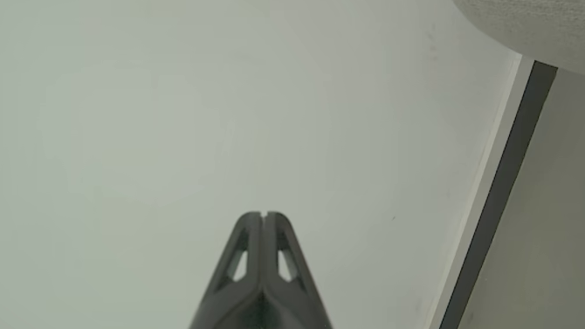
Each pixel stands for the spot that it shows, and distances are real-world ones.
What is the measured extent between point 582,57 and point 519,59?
1.444ft

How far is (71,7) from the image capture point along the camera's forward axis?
0.561m

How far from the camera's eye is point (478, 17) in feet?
1.203

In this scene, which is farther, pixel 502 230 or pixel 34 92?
pixel 502 230

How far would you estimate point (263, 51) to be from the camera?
0.619 m

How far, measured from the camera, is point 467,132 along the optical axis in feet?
2.341

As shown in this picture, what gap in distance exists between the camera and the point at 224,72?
622 mm

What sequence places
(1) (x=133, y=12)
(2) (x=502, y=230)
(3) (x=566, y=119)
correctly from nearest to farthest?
(1) (x=133, y=12)
(3) (x=566, y=119)
(2) (x=502, y=230)

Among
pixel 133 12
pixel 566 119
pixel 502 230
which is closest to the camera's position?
pixel 133 12

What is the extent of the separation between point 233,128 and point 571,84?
20.01 inches

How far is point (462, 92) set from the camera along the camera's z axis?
68.6cm

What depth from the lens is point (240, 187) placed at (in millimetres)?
695

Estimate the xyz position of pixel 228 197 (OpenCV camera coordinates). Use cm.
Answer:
(-11.0, 5.4, 69.9)

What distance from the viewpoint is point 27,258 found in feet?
2.256

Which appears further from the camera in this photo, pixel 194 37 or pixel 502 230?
pixel 502 230

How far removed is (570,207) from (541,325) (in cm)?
19.1

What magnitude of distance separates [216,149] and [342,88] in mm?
214

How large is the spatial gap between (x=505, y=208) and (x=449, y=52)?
0.308 meters

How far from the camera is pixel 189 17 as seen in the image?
23.15 inches

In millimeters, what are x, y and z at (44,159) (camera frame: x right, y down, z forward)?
(-383, -9, 630)

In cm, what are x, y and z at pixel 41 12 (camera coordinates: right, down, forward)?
(-33.6, -20.3, 55.8)

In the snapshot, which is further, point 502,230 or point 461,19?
point 502,230

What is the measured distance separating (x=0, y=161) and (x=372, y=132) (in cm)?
57.6
